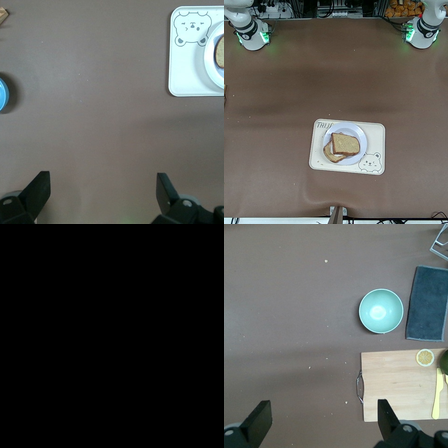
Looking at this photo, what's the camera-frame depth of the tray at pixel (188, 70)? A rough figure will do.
About 57 centimeters

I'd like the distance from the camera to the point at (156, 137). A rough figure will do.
About 61 centimeters

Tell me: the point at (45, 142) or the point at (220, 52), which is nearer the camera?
The point at (220, 52)

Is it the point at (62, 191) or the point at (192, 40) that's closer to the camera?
The point at (192, 40)

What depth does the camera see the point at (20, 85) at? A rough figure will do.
About 59 centimeters

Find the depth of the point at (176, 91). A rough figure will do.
About 58 centimeters

